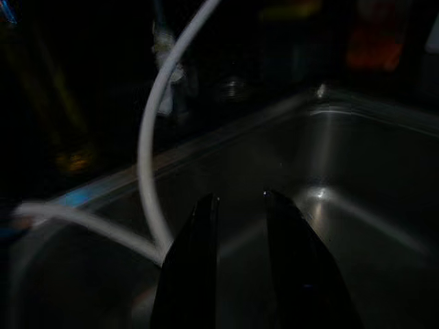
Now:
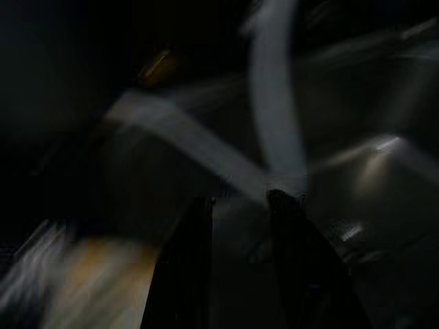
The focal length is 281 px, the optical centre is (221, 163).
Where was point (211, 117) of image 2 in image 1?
[118, 203]
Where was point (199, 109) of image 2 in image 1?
[104, 197]
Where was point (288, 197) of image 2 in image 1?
on the gripper
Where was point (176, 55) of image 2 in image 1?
[79, 146]
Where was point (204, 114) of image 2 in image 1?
[110, 201]
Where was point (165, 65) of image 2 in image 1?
[67, 157]
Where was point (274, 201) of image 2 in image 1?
on the gripper
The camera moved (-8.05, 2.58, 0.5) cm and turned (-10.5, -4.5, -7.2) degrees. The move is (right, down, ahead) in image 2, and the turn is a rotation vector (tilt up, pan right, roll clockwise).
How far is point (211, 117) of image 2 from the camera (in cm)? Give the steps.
Same point in image 1: (118, 203)
Lens distortion: small
Without the rotation = (118, 203) rotated by (10.5, 4.5, 7.2) degrees = (142, 140)
Shift in x = 142 - 211 = -69 px
Pixels from centre = 142 - 221 = -79 px
Depth = (focal length * move right - pixels from centre * move ahead) / shift = (281 * (-8.05) - (-79) * 0.5) / (-69) = (-2262.05 - (-39.5)) / (-69) = -2222.55 / (-69) = 32.2 cm
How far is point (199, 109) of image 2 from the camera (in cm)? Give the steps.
Same point in image 1: (104, 197)
Lens distortion: small
Without the rotation = (104, 197) rotated by (10.5, 4.5, 7.2) degrees = (129, 132)
Shift in x = 129 - 199 = -70 px
Pixels from centre = 129 - 221 = -92 px
Depth = (focal length * move right - pixels from centre * move ahead) / shift = (281 * (-8.05) - (-92) * 0.5) / (-70) = (-2262.05 - (-46)) / (-70) = -2216.05 / (-70) = 31.7 cm
